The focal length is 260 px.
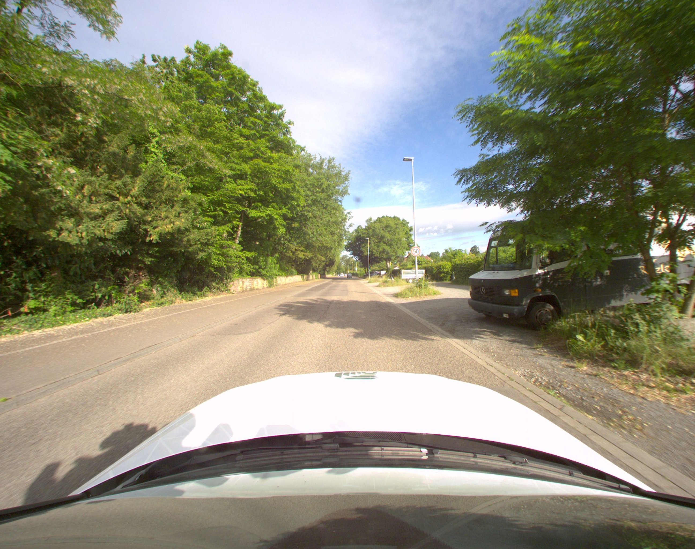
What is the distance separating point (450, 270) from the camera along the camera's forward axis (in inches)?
1071

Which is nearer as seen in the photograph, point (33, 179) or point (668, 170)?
point (668, 170)

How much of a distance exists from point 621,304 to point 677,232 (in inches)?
102

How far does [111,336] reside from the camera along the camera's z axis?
535 cm

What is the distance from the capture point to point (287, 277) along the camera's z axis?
37549mm

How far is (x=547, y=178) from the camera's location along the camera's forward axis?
4012 mm

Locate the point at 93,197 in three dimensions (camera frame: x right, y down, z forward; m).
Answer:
(-7.25, -2.09, 7.27)

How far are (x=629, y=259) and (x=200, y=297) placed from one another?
1610 centimetres

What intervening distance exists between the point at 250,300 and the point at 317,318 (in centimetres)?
595

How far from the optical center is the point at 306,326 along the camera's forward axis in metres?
6.65

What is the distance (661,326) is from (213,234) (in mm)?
13783

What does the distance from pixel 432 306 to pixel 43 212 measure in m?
11.3

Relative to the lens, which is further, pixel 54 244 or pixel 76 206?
pixel 54 244

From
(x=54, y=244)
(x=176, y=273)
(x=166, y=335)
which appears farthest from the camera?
(x=176, y=273)

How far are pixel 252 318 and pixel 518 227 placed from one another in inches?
276

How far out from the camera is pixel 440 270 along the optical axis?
27.3 metres

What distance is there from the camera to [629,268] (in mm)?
5856

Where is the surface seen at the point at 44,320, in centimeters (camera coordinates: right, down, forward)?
(-818, 124, 691)

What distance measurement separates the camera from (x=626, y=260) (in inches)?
232

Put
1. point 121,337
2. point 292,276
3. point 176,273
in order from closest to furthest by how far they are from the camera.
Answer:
point 121,337 < point 176,273 < point 292,276

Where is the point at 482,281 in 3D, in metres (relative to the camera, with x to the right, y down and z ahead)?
(3.34, 0.22, 6.68)

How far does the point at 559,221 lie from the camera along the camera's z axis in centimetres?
483

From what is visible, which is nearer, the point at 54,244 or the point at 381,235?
the point at 54,244
